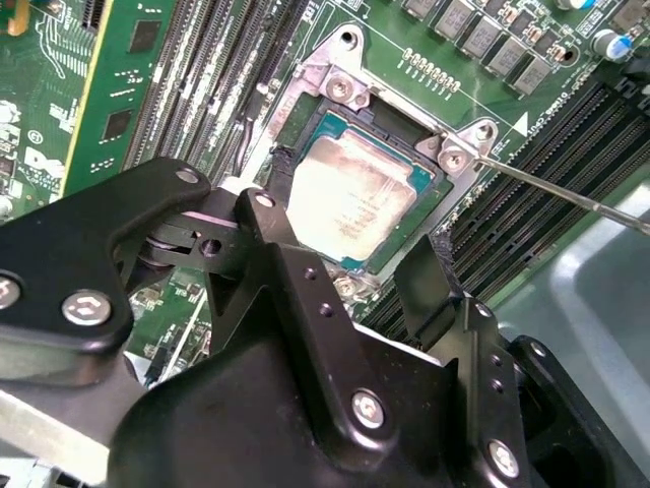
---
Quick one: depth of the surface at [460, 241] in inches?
6.4 inches.
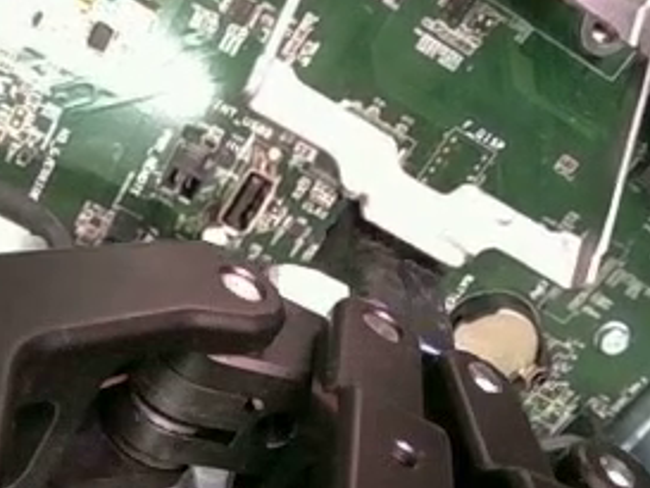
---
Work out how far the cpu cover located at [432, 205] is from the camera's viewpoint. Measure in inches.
7.4 inches.
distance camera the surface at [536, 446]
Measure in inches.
4.6 inches.
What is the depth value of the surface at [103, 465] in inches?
4.1 inches.
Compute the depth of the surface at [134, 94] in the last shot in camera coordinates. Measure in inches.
7.4 inches.
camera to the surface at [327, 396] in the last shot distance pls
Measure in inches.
4.1 inches.
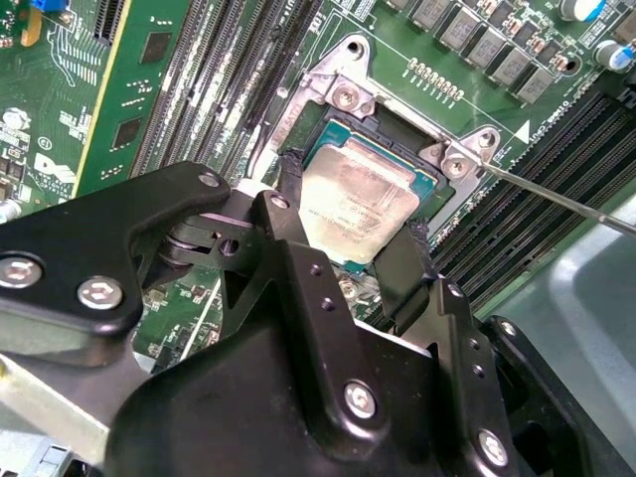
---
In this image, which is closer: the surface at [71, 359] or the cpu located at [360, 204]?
The surface at [71, 359].
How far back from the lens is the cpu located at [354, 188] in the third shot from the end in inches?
5.7 inches.
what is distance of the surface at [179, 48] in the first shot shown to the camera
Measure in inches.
4.9 inches.
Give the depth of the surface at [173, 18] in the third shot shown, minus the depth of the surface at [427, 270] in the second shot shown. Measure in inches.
-1.9 inches.
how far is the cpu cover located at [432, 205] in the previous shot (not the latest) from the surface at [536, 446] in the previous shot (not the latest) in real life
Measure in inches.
3.0 inches.
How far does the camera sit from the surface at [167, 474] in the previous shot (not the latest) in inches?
4.3 inches.
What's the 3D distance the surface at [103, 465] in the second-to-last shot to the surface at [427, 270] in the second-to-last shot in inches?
2.9 inches.
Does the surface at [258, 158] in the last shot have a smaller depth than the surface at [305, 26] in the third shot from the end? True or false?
False.
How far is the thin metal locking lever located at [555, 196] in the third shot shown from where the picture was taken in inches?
4.2 inches.
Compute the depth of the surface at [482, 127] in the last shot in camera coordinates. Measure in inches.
5.4 inches.
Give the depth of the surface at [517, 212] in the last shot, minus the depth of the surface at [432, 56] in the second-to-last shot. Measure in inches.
-1.4 inches.
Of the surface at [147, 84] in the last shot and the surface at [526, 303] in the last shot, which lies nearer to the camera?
The surface at [147, 84] in the last shot.
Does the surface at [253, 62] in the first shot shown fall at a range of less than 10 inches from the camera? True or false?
True.
